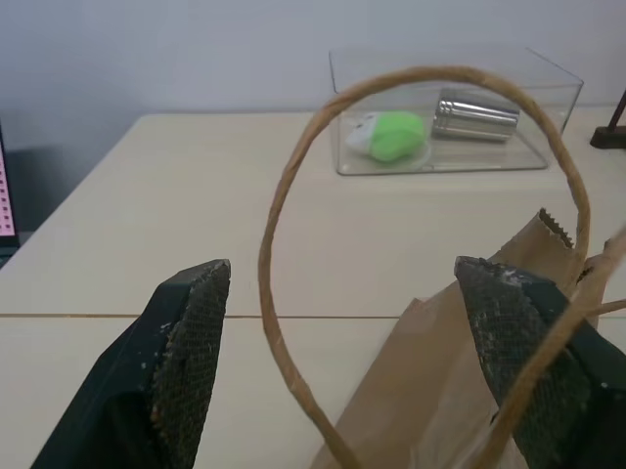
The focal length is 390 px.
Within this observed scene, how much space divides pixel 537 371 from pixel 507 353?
0.037 feet

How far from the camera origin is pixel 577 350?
61mm

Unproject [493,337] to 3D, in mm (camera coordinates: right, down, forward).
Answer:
(40, 22, 84)

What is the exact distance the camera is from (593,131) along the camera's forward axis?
0.488m

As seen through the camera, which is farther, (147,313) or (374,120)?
(374,120)

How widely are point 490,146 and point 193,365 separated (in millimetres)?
477

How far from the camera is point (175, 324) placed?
67 mm

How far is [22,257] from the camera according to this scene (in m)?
0.353

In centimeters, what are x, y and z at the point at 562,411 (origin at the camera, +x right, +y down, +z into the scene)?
(4.1, 2.9, 6.3)

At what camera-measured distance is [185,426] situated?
2.72 inches

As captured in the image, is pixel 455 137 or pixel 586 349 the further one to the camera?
pixel 455 137

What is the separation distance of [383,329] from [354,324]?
2.1 centimetres

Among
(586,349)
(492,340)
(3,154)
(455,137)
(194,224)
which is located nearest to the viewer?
(586,349)

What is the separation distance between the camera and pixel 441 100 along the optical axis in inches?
17.80

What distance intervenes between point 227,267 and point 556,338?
7.5cm

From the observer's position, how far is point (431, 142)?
47.0 centimetres

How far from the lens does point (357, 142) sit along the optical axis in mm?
435

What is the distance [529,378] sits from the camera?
6.9 cm

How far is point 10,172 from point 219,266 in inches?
31.50

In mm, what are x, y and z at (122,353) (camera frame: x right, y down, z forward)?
(-31, 19, 62)

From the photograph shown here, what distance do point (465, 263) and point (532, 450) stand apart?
0.042 m

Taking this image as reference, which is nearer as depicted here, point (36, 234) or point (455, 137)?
point (36, 234)

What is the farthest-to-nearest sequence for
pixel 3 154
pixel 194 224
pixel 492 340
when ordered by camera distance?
pixel 3 154 > pixel 194 224 > pixel 492 340
